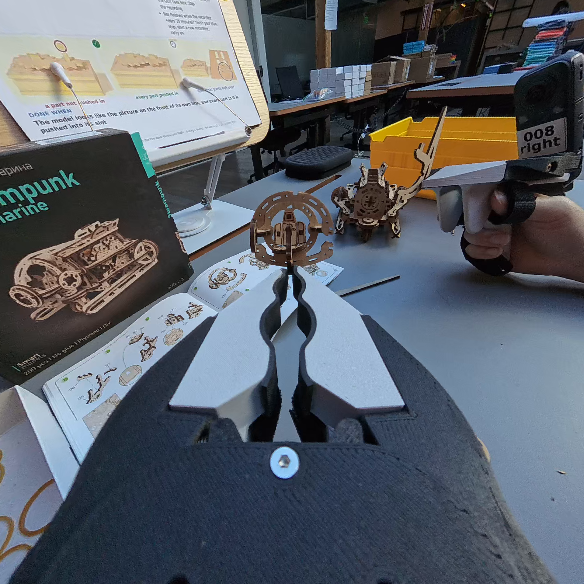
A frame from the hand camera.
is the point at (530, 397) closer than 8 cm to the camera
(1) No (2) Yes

1

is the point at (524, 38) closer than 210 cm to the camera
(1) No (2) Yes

1

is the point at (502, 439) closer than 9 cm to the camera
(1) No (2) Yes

1

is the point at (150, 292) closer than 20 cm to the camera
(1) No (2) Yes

1

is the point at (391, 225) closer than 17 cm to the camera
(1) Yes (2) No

2

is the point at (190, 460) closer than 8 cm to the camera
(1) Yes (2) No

1

